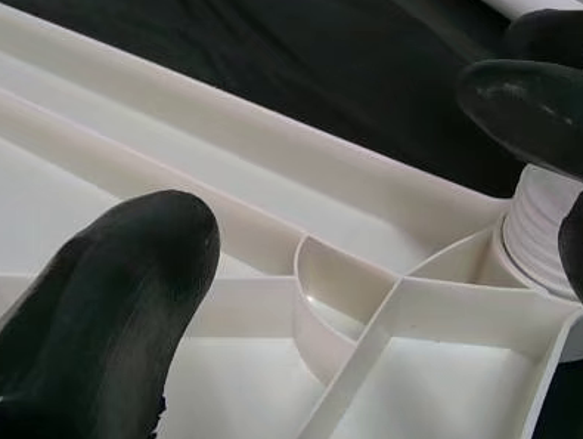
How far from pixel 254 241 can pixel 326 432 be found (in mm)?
75

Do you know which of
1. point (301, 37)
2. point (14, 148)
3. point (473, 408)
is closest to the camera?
point (473, 408)

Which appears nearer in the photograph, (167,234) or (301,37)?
(167,234)

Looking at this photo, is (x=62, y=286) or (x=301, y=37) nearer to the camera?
(x=62, y=286)

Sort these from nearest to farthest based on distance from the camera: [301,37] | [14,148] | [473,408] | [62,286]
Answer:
1. [62,286]
2. [473,408]
3. [14,148]
4. [301,37]

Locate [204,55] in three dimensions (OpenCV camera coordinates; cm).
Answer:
(-5.2, -9.9, 36.0)

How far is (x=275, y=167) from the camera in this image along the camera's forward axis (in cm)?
26.3

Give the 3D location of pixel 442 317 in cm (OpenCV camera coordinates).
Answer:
(4.9, 3.2, 19.2)

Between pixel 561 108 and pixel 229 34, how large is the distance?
0.926 ft

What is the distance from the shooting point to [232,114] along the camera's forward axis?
0.869ft

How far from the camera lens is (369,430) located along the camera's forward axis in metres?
0.189

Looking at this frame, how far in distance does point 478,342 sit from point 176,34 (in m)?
0.276

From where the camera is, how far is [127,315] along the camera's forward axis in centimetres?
7.1

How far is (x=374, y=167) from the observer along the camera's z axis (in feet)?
0.768

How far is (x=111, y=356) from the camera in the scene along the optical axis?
67mm

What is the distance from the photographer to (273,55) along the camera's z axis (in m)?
0.364

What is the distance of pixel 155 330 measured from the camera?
79mm

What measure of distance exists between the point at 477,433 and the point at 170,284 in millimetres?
134

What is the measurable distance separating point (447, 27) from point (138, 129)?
0.233 m

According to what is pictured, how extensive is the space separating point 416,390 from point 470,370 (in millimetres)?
19

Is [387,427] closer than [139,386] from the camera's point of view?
No

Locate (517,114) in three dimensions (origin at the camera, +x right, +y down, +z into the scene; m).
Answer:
(0.058, -0.027, 0.146)

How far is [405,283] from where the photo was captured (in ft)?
0.599
